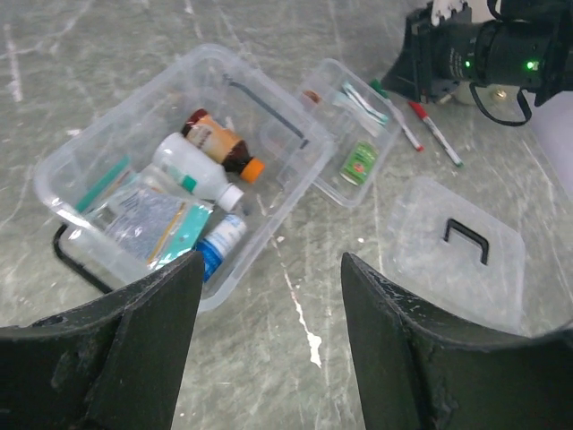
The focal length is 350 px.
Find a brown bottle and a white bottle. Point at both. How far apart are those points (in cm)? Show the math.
Brown bottle: pixel (218, 141), depth ≈ 39.4 cm
White bottle: pixel (183, 161), depth ≈ 37.1 cm
Gap across the image ≈ 4.1 cm
Depth gap = 39.4 - 37.1 = 2.3 cm
Distance = √(gap across the image² + depth gap²) = √(4.1² + 2.3²) = 4.7 cm
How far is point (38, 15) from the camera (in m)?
0.42
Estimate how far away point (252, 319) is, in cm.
38.2
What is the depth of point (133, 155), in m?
0.36
